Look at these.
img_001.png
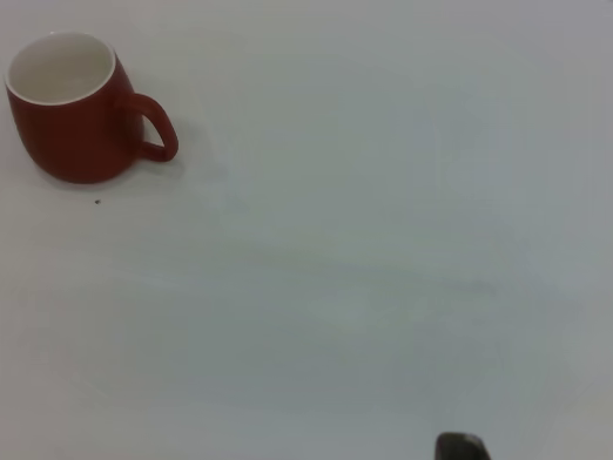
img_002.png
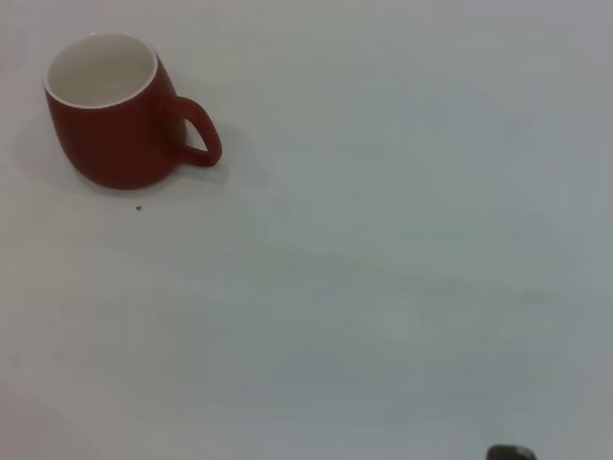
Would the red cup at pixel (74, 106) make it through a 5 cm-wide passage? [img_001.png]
no
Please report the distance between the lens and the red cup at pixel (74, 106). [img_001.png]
50.8 cm, roughly.
